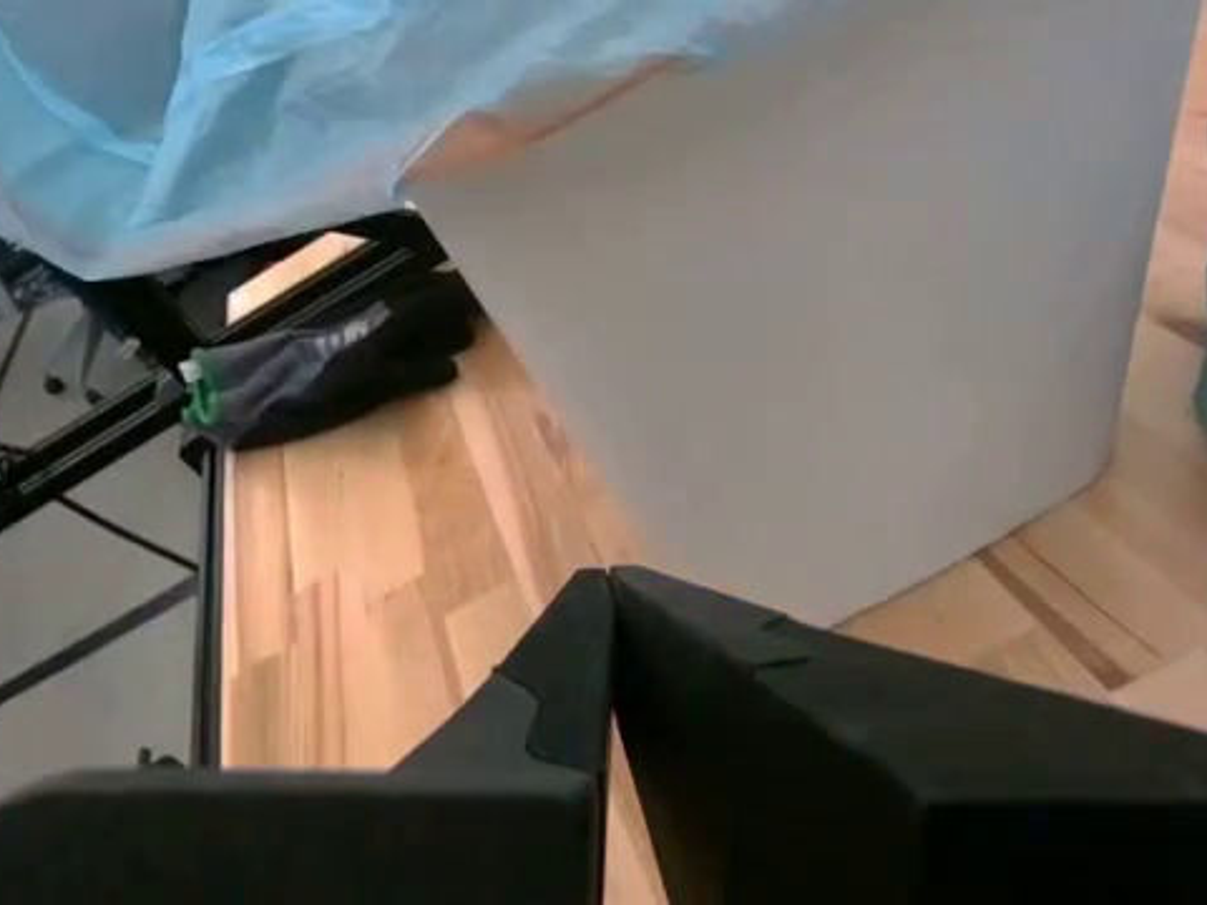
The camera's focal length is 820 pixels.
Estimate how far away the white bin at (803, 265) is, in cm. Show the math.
True size: about 18.1 cm
Opposite edges: (571, 430), (1167, 154)
Apparent size = sqrt((1167 - 571)^2 + (430 - 154)^2) = 657 px
Distance = focal length * true size / apparent size = 820 * 18.1 / 657 = 22.6 cm
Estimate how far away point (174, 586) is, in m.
2.011
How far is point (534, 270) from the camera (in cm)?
19.4
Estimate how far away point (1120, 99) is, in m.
0.205
